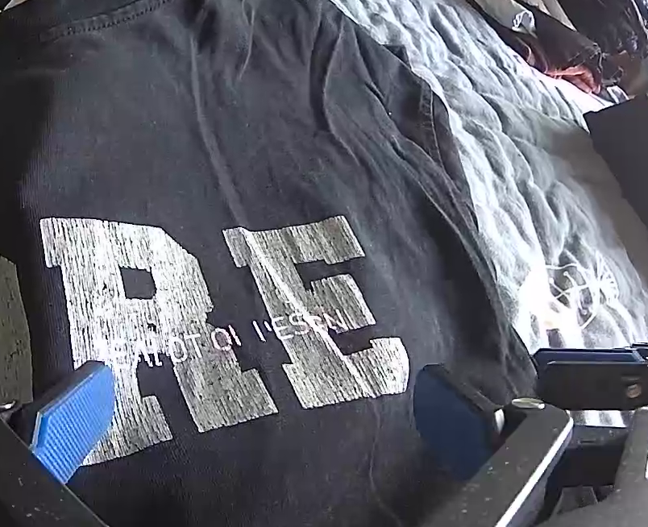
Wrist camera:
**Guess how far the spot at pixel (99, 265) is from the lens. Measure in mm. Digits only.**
171

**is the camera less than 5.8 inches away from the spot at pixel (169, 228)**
no

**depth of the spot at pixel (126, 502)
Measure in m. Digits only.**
0.140

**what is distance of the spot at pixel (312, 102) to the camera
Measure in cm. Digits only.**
28.1

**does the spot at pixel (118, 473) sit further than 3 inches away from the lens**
yes

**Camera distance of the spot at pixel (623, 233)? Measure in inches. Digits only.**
19.1

